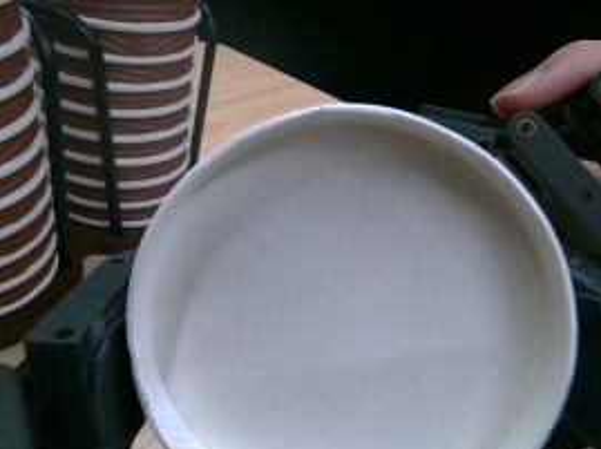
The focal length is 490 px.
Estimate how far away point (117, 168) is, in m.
0.263
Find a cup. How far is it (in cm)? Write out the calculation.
Position in the image: (345, 325)
Endpoints: (126, 319), (577, 319)
Size in pixels = 577 - 126 = 451 px
Physical size ≈ 6.9 cm
Depth = focal length * physical size / size in pixels = 490 * 6.9 / 451 = 7.5 cm
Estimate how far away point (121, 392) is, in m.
0.079
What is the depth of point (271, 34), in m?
1.305
